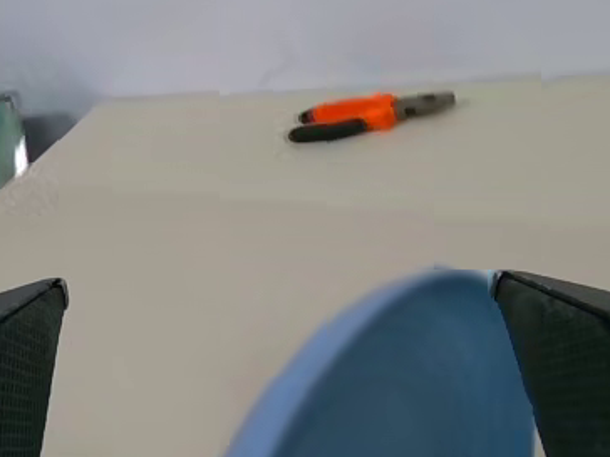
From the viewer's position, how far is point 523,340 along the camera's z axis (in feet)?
0.340

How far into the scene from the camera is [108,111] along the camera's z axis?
0.842 m

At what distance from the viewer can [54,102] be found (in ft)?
3.043

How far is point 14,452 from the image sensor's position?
0.246 ft

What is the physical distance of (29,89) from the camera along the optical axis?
3.065 ft

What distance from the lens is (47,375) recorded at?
0.092m

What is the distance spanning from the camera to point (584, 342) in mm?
87

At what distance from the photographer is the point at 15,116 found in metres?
0.916
